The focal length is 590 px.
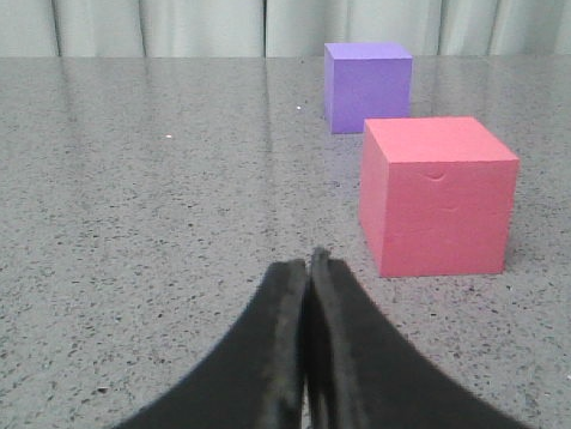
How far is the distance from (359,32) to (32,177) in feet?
1.453

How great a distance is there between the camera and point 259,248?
307 millimetres

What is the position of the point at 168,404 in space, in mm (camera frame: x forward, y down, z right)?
(71, 22, -13)

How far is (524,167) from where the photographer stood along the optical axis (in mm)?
400

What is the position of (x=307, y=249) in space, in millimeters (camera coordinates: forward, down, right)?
(305, 18, 11)

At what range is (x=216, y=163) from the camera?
0.410 m

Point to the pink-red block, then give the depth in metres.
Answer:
(437,195), 0.264 metres

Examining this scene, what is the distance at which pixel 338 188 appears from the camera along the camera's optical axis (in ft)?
1.213

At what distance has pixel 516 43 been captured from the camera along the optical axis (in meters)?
0.712

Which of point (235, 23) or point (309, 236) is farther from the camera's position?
point (235, 23)

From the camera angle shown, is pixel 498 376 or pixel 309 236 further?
pixel 309 236

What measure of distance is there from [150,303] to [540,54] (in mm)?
639

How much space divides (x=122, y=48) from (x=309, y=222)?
0.465 metres

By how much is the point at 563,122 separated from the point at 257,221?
301 millimetres

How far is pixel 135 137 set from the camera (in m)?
0.459

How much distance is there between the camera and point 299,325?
0.324 ft

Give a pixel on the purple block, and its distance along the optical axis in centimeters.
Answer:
(368, 84), 44.1 centimeters

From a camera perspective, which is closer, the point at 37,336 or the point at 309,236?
the point at 37,336

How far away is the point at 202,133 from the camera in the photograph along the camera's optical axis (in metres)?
0.465
